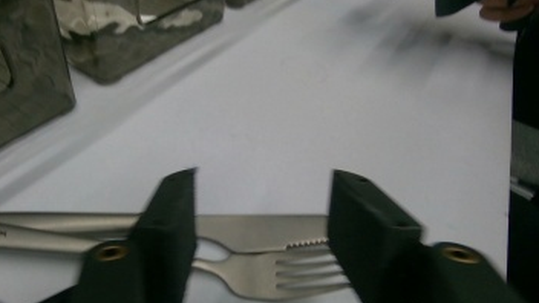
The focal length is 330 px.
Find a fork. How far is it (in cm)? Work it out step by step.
Pixel: (271, 276)
Edge pixels: (270, 253), (273, 300)
Apparent size = sqrt((273 - 270)**2 + (300 - 253)**2) = 47 px
Physical size ~ 2.2 cm
Depth = focal length * physical size / apparent size = 330 * 2.2 / 47 = 15.4 cm
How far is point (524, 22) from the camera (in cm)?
31.5
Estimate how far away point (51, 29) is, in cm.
17.0
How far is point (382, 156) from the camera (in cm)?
22.7
